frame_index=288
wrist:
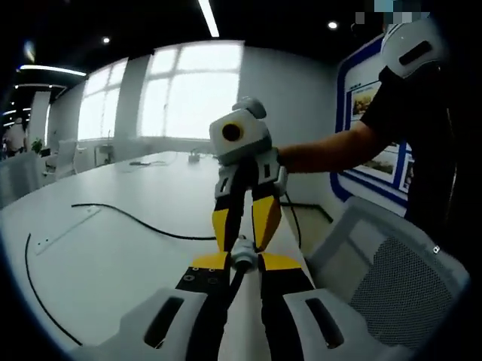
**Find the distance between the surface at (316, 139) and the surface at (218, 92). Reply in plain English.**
Straight-line distance, the surface at (316, 139) to the surface at (218, 92): 1.65 m.

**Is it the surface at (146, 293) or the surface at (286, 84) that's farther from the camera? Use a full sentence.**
Of the surface at (146, 293) and the surface at (286, 84), the more distant from the viewpoint is the surface at (286, 84).

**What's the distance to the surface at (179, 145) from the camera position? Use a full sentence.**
Seen from the camera, the surface at (179, 145) lies at a depth of 2.35 m.

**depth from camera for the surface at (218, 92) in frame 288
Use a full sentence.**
The surface at (218, 92) in frame 288 lies at roughly 2.14 m from the camera.

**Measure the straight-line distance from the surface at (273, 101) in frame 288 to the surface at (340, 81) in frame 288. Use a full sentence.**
The distance separating the surface at (273, 101) in frame 288 and the surface at (340, 81) in frame 288 is roughly 1.14 m.

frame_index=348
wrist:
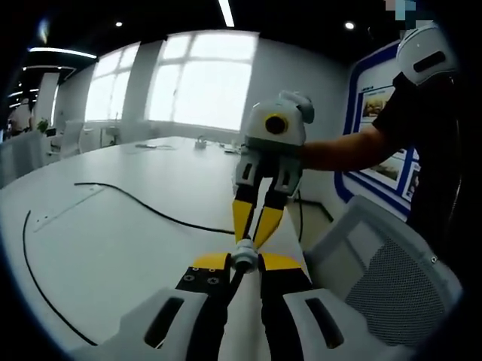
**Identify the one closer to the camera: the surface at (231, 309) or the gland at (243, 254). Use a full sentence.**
When the surface at (231, 309) and the gland at (243, 254) are compared by distance to the camera, the closer is the gland at (243, 254).

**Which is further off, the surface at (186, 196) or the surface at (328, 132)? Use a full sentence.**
Measured from the camera, the farther of the surface at (186, 196) and the surface at (328, 132) is the surface at (328, 132).

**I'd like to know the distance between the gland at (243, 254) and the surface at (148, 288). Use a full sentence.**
distance from the gland at (243, 254) to the surface at (148, 288) is roughly 0.17 m

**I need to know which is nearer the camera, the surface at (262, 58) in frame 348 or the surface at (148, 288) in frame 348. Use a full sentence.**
Of the surface at (262, 58) in frame 348 and the surface at (148, 288) in frame 348, nearest the camera position is the surface at (148, 288) in frame 348.

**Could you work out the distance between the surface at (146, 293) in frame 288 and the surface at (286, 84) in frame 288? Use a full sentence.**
The 3D distance between the surface at (146, 293) in frame 288 and the surface at (286, 84) in frame 288 comes to 2.59 m.

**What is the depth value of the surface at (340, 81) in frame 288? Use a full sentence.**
Seen from the camera, the surface at (340, 81) in frame 288 lies at a depth of 1.72 m.

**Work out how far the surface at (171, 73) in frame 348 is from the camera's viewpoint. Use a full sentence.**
The range from the camera to the surface at (171, 73) in frame 348 is 2.07 m.

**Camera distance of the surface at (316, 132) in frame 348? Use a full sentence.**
Looking through the camera, the surface at (316, 132) in frame 348 is about 2.12 m away.

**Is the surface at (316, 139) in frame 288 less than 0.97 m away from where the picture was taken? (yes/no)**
no

